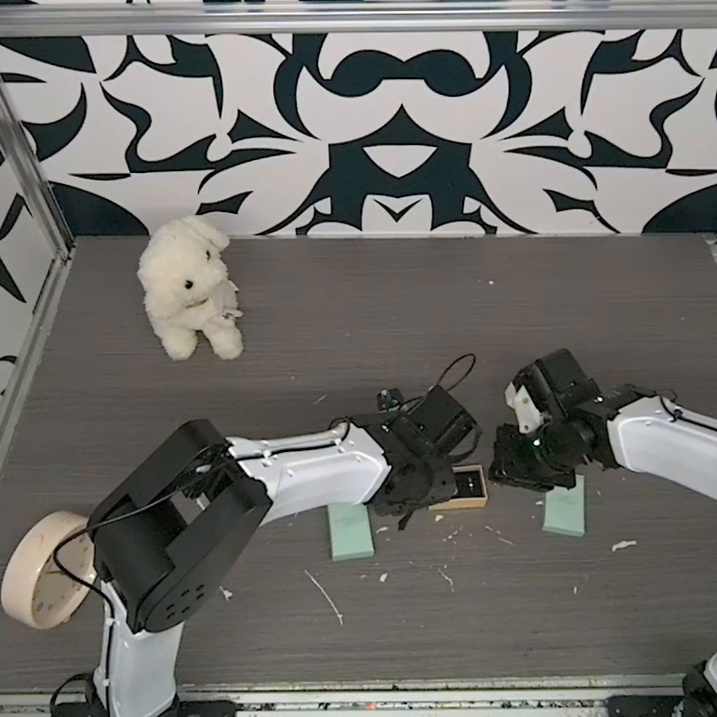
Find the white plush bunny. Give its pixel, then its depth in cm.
(188, 292), 94.5 cm
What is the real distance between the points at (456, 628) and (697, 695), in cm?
26.4
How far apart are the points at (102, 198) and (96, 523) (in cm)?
80.9
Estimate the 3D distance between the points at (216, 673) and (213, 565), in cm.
40.6
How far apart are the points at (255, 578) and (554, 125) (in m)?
0.792
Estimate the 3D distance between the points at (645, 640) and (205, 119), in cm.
92.8
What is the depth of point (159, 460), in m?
0.522
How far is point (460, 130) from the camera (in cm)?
111.1
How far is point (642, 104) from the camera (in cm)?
107.5
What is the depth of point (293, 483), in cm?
54.4
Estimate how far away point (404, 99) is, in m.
1.070
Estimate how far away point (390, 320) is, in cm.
112.8
